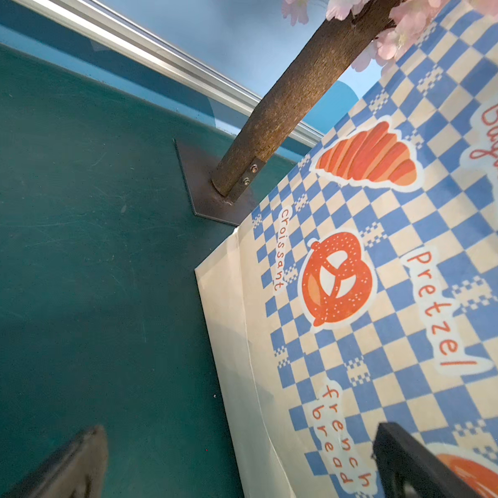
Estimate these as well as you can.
Relative to where the hand is now, is the metal plate at (x=213, y=206) left or right?
(A) left (B) right
(A)
how far forward along the gripper's pointing direction is the metal plate at (x=213, y=206) relative to the finger tips
(A) 31.1 centimeters (B) 51.1 centimeters (C) 84.1 centimeters (D) 18.9 centimeters
(A)
